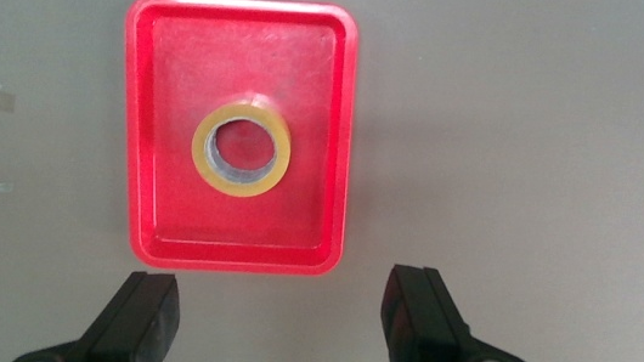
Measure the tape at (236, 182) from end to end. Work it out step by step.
Actual span ~ 11.2 cm
Opposite edges: (192, 148), (289, 148)
Span in pixels = 289 - 192 = 97 px
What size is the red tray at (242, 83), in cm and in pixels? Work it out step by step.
Actual span ~ 33.1 cm
Opposite edges: (231, 270), (243, 0)
Span in pixels = sqrt((243 - 231)**2 + (270 - 0)**2) = 270 px
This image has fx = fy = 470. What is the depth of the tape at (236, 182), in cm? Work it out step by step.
Distance from the camera = focal length * actual span / span in pixels = 470 * 11.2 / 97 = 54.3 cm
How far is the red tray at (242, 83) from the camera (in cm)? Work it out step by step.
Distance from the camera = focal length * actual span / span in pixels = 470 * 33.1 / 270 = 57.6 cm
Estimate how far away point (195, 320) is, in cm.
63.8
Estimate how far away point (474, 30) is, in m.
0.564
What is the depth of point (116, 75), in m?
0.572
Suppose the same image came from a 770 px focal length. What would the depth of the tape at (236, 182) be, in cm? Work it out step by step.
Distance from the camera = focal length * actual span / span in pixels = 770 * 11.2 / 97 = 88.9 cm
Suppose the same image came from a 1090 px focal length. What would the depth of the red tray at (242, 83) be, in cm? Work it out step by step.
Distance from the camera = focal length * actual span / span in pixels = 1090 * 33.1 / 270 = 133.6 cm
